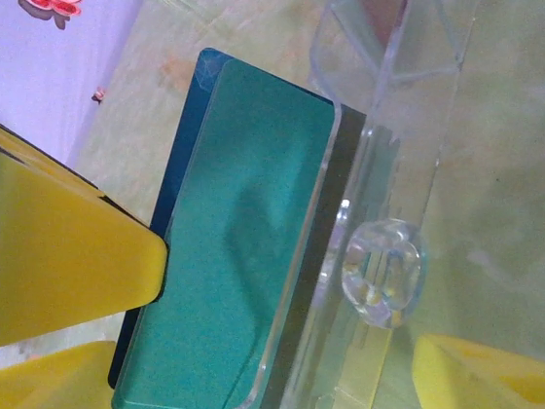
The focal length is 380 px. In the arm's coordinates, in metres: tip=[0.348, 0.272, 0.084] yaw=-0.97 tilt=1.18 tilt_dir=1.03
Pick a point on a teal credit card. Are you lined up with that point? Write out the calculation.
Teal credit card: at (198, 343)
Spot straight below the gripper: (409, 380)
Offset right in the image ≈ -0.011 m
Offset up in the image ≈ 0.002 m
Image right, in the arm's axes = (cos(yaw), sin(yaw)) = (cos(-0.97), sin(-0.97)) = (0.565, -0.825)
Image up, in the arm's axes = (-sin(yaw), cos(yaw)) = (0.825, 0.565)
Move = offset right * image right + offset up * image up = -0.011 * (0.565, -0.825) + 0.002 * (0.825, 0.565) = (-0.005, 0.010) m
Goal = tip + move = (0.348, 0.272) + (-0.005, 0.010) = (0.343, 0.282) m
Distance to move = sqrt((-0.005)^2 + 0.010^2) = 0.011 m
Lined up (within 0.02 m)? 0.011 < 0.02, so yes
